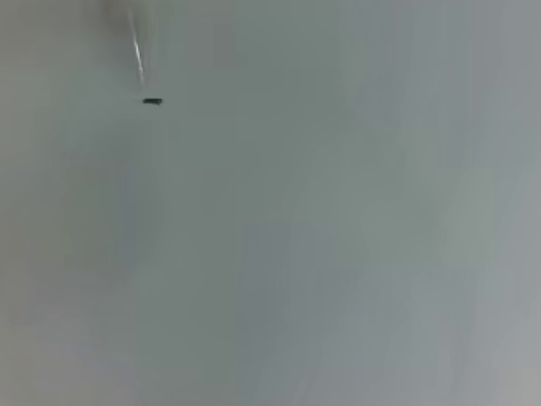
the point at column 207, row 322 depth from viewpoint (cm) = 38
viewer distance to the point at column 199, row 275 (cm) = 38
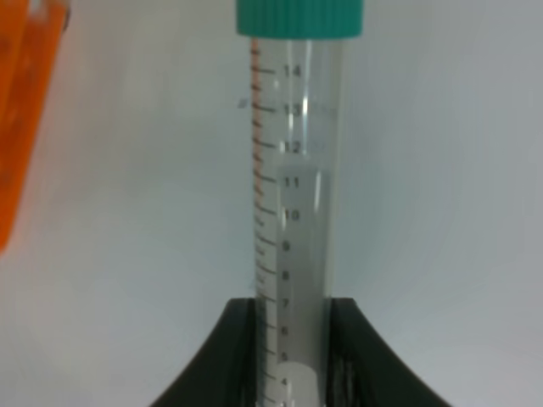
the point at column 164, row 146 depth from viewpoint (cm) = 36
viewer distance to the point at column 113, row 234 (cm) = 35
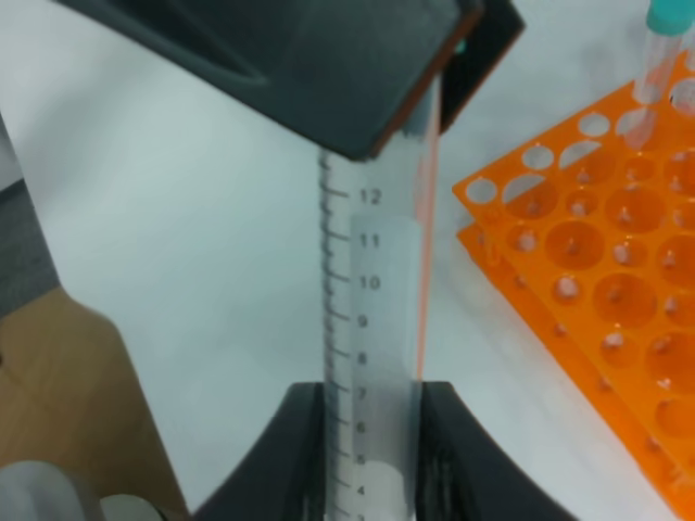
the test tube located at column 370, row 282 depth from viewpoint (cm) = 10
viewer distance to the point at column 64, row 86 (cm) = 51
